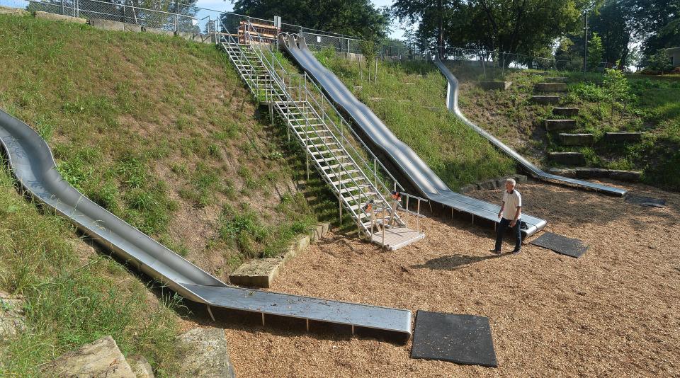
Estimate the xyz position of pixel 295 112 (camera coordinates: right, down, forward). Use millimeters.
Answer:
(-1219, -2064, 11469)

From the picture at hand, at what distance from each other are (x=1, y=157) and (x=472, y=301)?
7.43 meters

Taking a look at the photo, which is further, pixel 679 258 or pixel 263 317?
pixel 679 258

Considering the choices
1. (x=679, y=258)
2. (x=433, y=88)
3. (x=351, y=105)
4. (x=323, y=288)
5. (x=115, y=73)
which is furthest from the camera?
(x=433, y=88)

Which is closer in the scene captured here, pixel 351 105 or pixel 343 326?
pixel 343 326

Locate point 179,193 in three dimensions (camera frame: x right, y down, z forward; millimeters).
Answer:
(-2863, 82, 7551)

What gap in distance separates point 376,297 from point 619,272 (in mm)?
4438

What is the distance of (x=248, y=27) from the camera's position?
1532cm

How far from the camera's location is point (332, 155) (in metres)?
9.98

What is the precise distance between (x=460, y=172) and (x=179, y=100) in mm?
8574

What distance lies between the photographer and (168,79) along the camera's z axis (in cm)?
1059

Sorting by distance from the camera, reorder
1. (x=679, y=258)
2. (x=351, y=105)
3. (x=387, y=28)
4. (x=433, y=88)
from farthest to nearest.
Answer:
1. (x=387, y=28)
2. (x=433, y=88)
3. (x=351, y=105)
4. (x=679, y=258)

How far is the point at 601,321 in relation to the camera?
5.79 meters

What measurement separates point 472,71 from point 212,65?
44.5ft

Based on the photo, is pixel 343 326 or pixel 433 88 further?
pixel 433 88

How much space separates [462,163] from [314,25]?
2920 cm

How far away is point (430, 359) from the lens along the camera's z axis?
5.00 metres

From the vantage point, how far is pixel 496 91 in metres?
19.8

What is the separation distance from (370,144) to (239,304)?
306 inches

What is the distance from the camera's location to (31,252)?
481 centimetres

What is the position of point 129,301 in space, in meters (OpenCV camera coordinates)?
(-2.43, 1.30, 4.89)

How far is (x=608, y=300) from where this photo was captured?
6.38 metres

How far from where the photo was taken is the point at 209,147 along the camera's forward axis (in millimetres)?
8961
